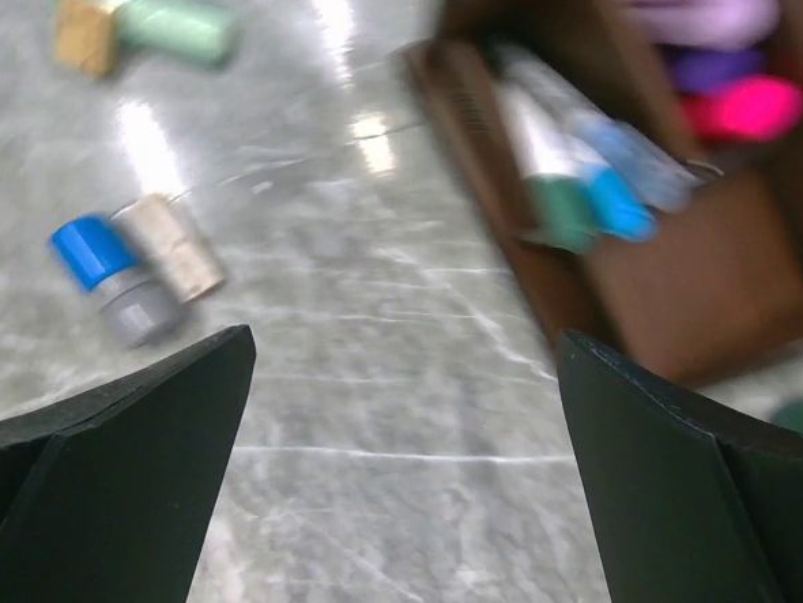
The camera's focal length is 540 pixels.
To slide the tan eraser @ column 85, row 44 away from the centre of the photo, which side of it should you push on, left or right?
right
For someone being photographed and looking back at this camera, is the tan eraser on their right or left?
right
